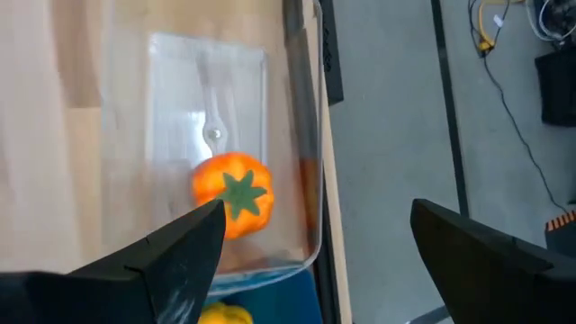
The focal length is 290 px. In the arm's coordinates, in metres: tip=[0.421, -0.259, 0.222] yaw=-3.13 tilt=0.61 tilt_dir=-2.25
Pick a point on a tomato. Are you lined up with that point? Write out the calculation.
Tomato: pixel (235, 193)
Where the gripper would land if lowered straight down: (217, 200)
Error right in the image: about 0.004 m
Error up in the image: about 0.008 m
Image right, in the arm's axes = (cos(yaw), sin(yaw)) = (cos(-3.13), sin(-3.13)) = (-1.000, -0.012)
Image up, in the arm's axes = (-sin(yaw), cos(yaw)) = (0.012, -1.000)
Move = error right * image right + error up * image up = 0.004 * (-1.000, -0.012) + 0.008 * (0.012, -1.000) = (-0.004, -0.008) m
Target = tip + move = (0.421, -0.259) + (-0.004, -0.008) = (0.417, -0.267) m
Distance to move = sqrt((-0.004)^2 + (-0.008)^2) = 0.009 m
Lined up (within 0.02 m)? 0.009 < 0.02, so yes
